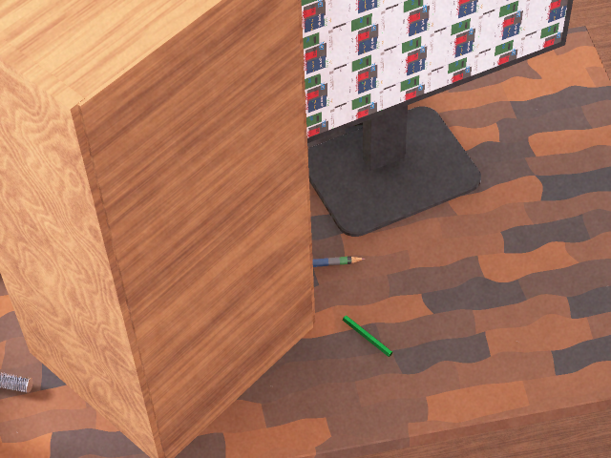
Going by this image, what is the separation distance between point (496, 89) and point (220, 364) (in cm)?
66.2

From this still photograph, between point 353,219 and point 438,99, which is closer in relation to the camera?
point 353,219

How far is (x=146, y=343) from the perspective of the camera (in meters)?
1.42

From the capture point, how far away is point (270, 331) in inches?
64.88

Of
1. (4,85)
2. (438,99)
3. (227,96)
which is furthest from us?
(438,99)

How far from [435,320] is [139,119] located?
67.3 centimetres

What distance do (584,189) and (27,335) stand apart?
0.78 meters

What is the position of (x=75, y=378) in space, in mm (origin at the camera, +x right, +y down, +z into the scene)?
(-283, 184, 1649)

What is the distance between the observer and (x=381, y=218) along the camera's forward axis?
1832mm

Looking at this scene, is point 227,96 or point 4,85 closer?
point 4,85

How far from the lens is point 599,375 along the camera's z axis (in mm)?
1686

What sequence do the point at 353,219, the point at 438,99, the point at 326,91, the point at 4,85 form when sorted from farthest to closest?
the point at 438,99 > the point at 353,219 > the point at 326,91 > the point at 4,85

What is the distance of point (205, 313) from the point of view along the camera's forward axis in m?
1.49

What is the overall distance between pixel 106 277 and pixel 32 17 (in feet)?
0.91

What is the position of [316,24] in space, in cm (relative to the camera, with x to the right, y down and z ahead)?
(1.3, -24.4, 159.5)

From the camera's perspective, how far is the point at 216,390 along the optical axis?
162.1cm

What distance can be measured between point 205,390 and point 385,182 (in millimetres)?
440

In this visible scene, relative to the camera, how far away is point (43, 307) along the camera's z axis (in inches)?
61.08

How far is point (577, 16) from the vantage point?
124.67 inches

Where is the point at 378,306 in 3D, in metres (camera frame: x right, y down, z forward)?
(0.096, 0.102, 1.758)

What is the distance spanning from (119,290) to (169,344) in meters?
0.15

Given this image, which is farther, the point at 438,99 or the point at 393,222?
the point at 438,99

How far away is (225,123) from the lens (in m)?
1.30
